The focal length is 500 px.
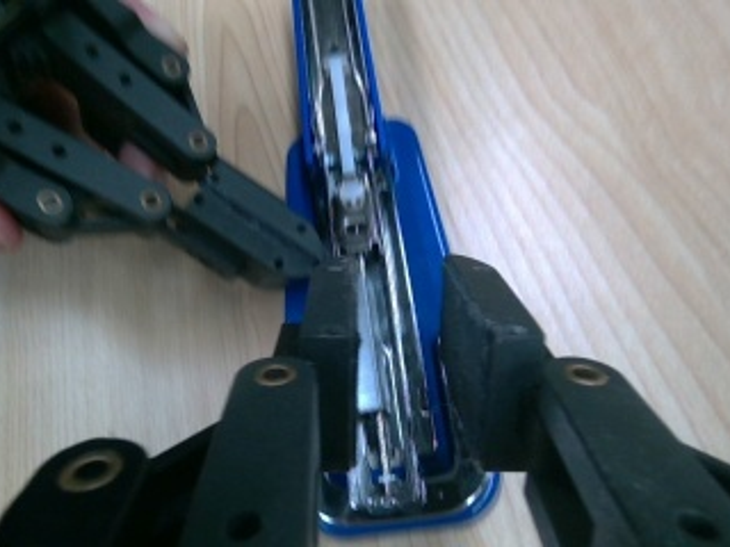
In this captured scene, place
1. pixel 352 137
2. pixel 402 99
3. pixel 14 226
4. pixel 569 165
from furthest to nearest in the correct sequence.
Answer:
1. pixel 402 99
2. pixel 569 165
3. pixel 352 137
4. pixel 14 226

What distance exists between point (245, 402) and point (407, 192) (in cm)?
11.1

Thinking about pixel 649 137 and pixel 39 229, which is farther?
pixel 649 137

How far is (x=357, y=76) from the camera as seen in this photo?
0.16 metres

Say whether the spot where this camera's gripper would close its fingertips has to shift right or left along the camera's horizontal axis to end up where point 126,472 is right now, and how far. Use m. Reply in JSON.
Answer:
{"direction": "left", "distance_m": 0.036}

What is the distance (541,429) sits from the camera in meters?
0.07

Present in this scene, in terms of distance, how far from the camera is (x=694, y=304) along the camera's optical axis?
0.492 ft

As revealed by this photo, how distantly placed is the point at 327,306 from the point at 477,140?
0.13m

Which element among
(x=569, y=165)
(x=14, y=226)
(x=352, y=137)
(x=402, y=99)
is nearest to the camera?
(x=14, y=226)

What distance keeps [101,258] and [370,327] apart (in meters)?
0.12

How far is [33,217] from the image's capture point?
0.365ft

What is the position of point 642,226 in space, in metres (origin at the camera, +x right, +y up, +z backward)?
(0.091, 0.015, -0.162)

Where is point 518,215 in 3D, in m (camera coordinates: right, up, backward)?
(0.053, 0.020, -0.170)

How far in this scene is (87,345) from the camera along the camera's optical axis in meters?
0.17

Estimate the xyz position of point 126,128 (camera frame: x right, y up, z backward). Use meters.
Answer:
(-0.065, 0.040, -0.135)

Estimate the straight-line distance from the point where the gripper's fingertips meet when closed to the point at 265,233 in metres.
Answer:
0.04

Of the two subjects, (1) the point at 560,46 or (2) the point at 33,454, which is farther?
(1) the point at 560,46

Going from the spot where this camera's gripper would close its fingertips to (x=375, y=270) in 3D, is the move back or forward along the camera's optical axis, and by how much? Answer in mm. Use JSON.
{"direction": "forward", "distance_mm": 25}

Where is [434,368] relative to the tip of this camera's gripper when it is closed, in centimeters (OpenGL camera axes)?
(1.0, -1.9, -2.0)

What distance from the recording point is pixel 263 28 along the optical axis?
223 mm

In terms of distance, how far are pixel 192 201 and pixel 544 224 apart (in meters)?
0.11

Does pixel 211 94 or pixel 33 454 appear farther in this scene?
pixel 211 94

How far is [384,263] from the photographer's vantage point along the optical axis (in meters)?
0.14

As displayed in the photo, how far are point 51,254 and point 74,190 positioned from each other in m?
0.09

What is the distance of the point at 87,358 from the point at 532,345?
155 mm

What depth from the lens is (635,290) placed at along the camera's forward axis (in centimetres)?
15.4

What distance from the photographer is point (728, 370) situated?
14.2 centimetres
